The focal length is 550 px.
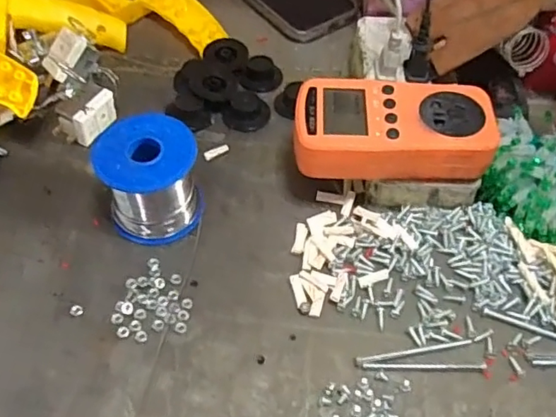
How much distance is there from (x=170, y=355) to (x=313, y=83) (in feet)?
0.655

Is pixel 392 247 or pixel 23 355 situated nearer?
pixel 23 355

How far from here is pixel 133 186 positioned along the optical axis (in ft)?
1.077

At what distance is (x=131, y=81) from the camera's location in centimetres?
46.0

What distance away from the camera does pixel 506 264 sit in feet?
1.177

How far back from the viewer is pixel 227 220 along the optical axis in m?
0.381

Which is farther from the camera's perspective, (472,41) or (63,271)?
(472,41)

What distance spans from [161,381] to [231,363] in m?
0.041

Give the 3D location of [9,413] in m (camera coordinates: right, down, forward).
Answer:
(-0.146, 0.112, 0.298)

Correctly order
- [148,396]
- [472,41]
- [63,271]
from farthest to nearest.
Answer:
[472,41] > [63,271] > [148,396]

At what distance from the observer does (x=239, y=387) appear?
0.310 m

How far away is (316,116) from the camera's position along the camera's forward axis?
0.353 m

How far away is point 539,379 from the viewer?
0.319 metres

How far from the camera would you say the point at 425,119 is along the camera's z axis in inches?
13.88

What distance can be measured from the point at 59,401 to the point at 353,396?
16.4 cm

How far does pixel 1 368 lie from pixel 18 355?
0.036 feet

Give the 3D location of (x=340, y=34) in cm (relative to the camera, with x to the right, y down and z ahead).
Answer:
(5.7, -16.0, 50.2)

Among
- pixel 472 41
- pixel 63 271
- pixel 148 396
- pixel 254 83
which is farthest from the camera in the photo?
pixel 254 83

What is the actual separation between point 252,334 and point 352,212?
4.43 inches

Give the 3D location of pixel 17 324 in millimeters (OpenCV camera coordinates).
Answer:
(-157, 70, 328)

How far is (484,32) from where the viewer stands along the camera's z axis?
40.3 cm

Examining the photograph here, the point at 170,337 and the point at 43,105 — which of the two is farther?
the point at 43,105

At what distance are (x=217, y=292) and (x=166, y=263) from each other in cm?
4.1
